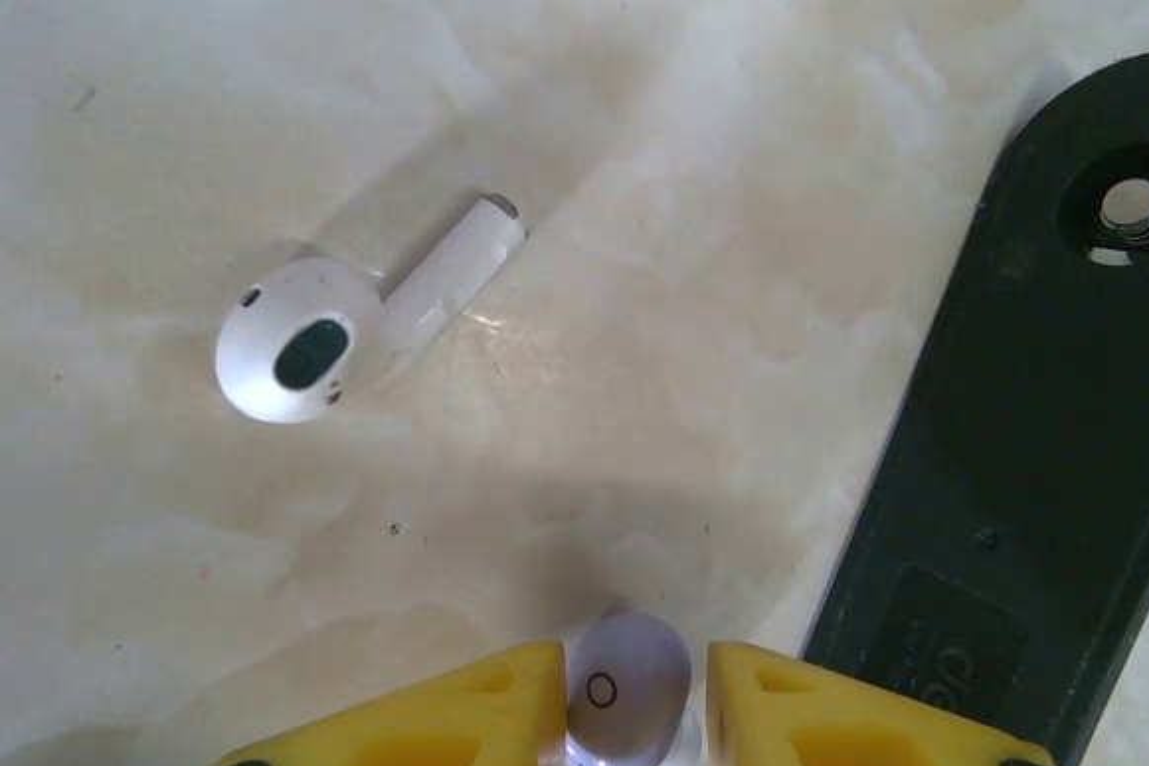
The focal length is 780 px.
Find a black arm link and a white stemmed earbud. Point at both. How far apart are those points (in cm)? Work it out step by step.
Black arm link: at (1070, 438), depth ~ 10.7 cm
White stemmed earbud: at (297, 343), depth ~ 6.1 cm
Difference across the image ~ 8.8 cm
Depth difference = 10.7 - 6.1 = 4.6 cm
Total distance = sqrt(difference across the image**2 + depth difference**2) = sqrt(8.8**2 + 4.6**2) = 9.9 cm
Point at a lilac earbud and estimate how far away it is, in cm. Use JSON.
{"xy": [625, 691], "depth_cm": 9.1}
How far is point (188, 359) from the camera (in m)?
0.07
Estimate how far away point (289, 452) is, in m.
0.08
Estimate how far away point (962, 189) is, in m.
0.12
